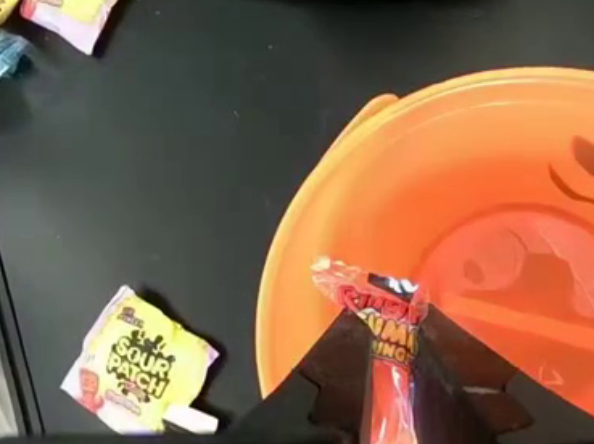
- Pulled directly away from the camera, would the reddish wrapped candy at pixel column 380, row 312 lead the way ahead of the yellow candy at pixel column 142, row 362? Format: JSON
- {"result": "no"}
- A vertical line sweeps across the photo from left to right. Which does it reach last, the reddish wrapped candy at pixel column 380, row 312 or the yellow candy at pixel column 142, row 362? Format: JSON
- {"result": "the reddish wrapped candy"}
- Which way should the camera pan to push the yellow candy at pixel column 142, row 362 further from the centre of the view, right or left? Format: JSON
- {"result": "right"}
